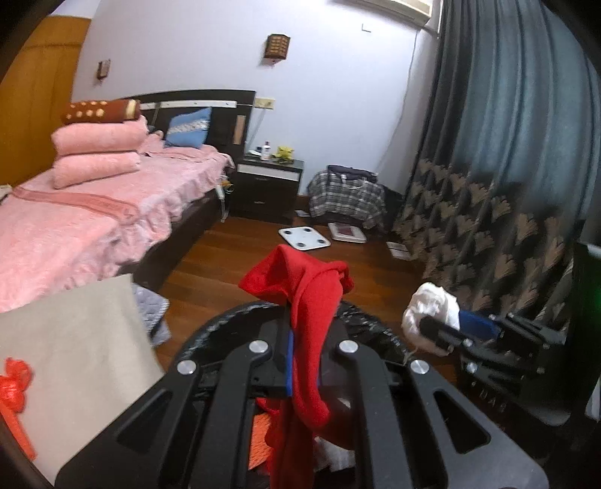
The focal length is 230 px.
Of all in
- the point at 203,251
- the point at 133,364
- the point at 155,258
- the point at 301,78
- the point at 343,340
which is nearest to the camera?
the point at 343,340

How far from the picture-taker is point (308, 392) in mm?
72

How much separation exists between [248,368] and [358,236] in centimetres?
181.7

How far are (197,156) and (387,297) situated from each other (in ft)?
5.201

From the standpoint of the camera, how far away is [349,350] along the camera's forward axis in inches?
3.06

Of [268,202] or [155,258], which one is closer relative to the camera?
[155,258]

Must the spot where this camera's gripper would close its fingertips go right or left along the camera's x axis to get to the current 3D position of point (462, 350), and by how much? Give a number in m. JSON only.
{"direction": "right", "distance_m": 0.099}

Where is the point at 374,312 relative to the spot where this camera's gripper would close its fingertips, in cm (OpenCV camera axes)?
(38.1, 30.6, 101.6)

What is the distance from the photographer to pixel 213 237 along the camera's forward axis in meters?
1.480

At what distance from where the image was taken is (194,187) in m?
1.227

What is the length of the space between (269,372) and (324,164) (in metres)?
2.036

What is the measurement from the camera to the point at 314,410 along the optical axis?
7.0 cm

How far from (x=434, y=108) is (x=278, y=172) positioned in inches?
53.27

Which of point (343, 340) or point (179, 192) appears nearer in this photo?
point (343, 340)

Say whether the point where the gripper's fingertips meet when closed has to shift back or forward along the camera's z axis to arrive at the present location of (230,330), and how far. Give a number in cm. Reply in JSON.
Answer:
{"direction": "forward", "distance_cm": 18.0}

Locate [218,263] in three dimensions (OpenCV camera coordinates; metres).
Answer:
(-0.479, 0.092, 1.258)

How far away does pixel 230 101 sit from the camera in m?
1.641

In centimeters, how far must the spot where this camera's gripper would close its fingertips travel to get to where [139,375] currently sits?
25.5

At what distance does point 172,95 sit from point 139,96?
45.9cm

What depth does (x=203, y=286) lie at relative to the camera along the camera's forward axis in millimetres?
1077

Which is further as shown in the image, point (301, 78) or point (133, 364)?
point (301, 78)

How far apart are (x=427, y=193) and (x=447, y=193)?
0.808 feet

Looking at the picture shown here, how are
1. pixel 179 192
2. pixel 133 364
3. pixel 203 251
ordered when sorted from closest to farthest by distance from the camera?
pixel 133 364 < pixel 179 192 < pixel 203 251

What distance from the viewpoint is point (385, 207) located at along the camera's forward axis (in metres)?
1.893

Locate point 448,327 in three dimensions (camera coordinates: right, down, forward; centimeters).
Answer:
(10.4, 5.7, 13.4)

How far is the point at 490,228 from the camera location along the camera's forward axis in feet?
2.855

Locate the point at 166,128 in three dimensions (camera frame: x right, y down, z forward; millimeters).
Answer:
(-1283, -1122, 1688)
